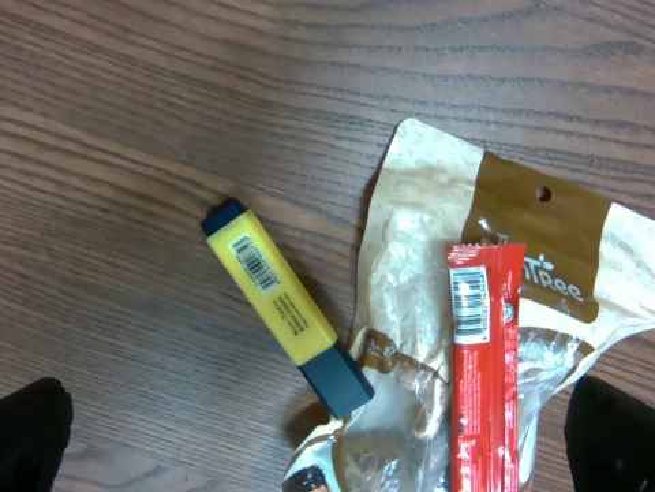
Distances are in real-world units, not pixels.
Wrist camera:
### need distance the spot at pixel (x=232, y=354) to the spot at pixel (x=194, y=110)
Roughly 4.9 inches.

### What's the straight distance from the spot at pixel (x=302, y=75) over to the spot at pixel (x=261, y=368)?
approx 5.8 inches

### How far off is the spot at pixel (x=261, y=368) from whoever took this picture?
It's 9.2 inches away.

